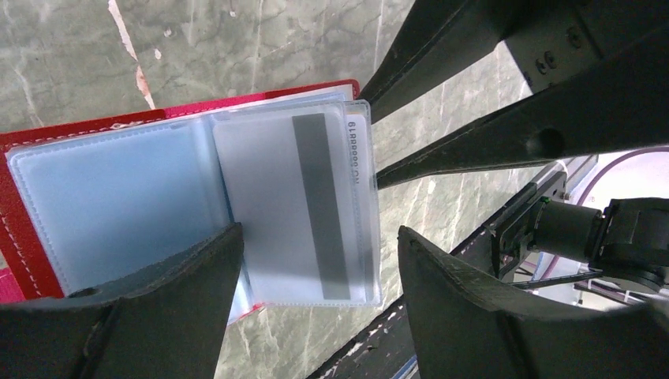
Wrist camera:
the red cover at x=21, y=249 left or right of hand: left
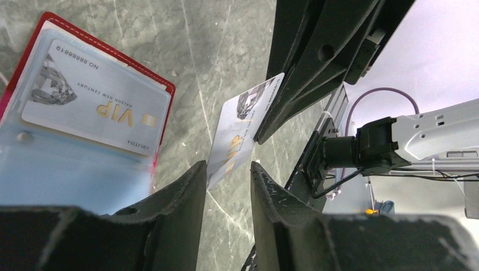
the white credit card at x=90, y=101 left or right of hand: left
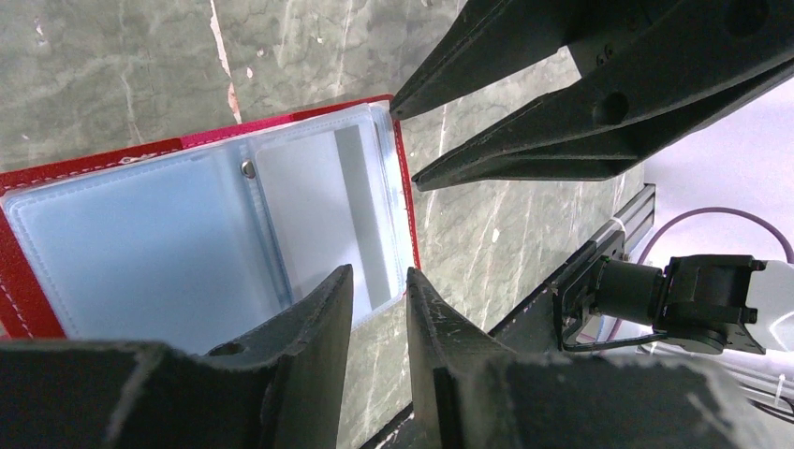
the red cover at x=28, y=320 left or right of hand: left
